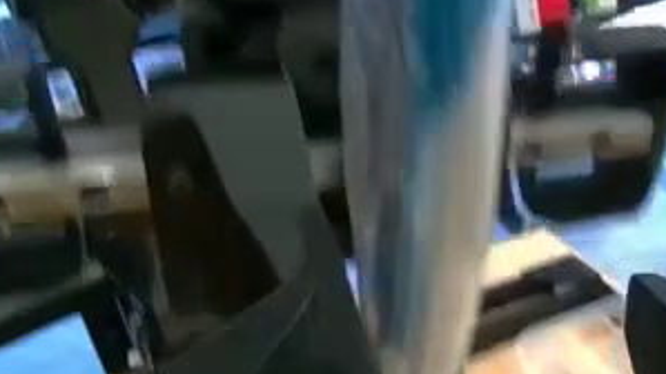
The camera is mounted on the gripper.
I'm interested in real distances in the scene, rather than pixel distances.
What's the spatial distance between pixel (446,54) and pixel (446,125)? A rough figure will do. Use a full sentence. Answer: The direct distance between pixel (446,54) and pixel (446,125) works out to 0.01 metres.
For this image, is pixel (410,76) less than 0.05 metres away from the camera? Yes or no? Answer: no
I need to know which is nearer the camera, pixel (3,85) or pixel (446,125). Use a full sentence. Answer: Of pixel (3,85) and pixel (446,125), nearest the camera position is pixel (446,125).
Which is nearest the camera out of pixel (232,294) and pixel (446,54)? Use a full sentence. Answer: Comparing how far pixel (232,294) and pixel (446,54) are from the camera, the nearer is pixel (446,54).
Pixel (250,128) closer than pixel (662,67)? Yes or no? Answer: yes
I'm wondering how far pixel (3,85) is from pixel (232,294). A rough figure will do. Use a full sentence. Answer: Measured point to point, pixel (232,294) and pixel (3,85) are 0.06 metres apart.
